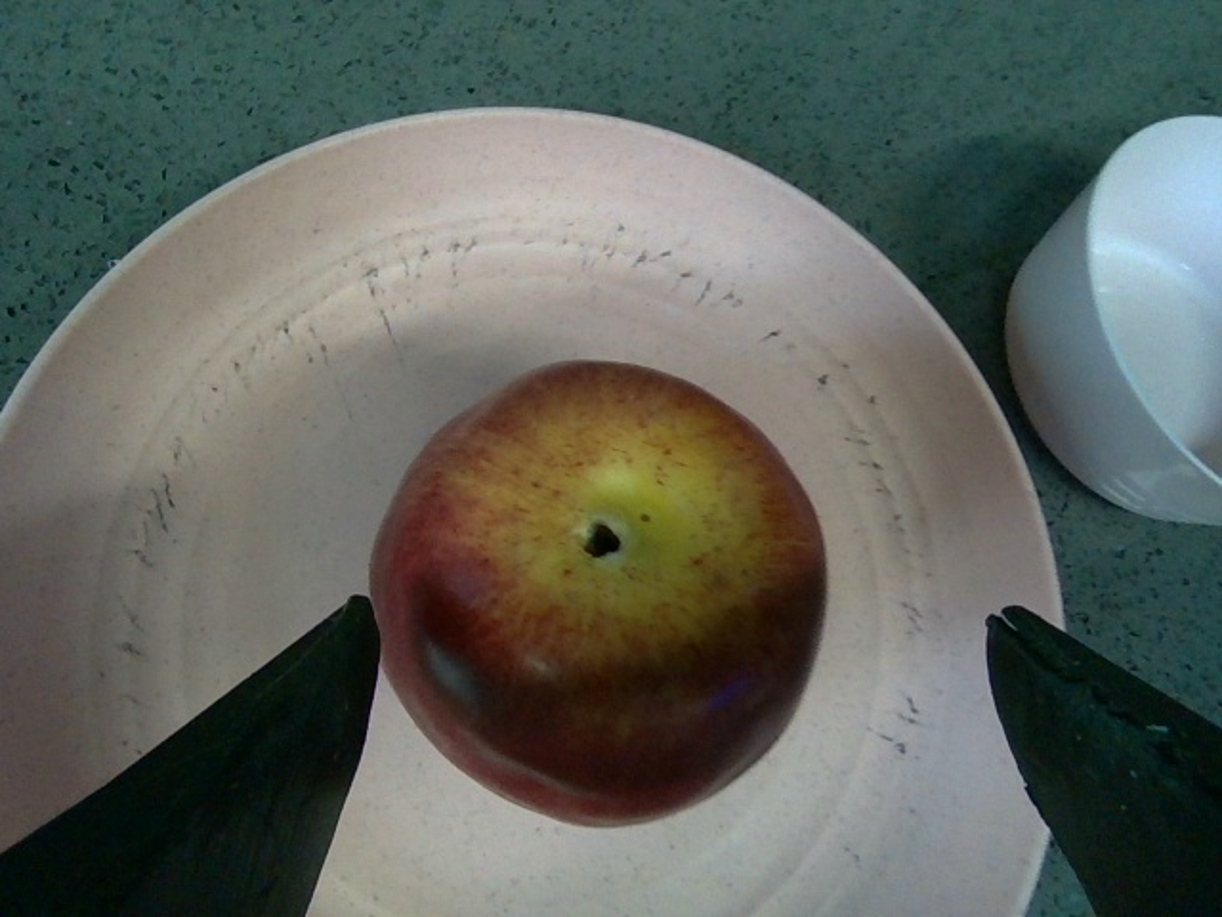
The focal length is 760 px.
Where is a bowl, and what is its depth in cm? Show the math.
Location: (1135, 440)
Edge pixels: (1114, 153), (1114, 503)
Size in pixels = 503 − 153 = 350 px
Actual size ≈ 9.2 cm
Distance from the camera = focal length × actual size / size in pixels = 760 × 9.2 / 350 = 20.0 cm
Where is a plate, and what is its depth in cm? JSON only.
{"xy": [214, 430], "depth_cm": 16.6}
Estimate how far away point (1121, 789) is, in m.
0.078
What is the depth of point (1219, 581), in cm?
22.0
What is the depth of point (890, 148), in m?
0.238
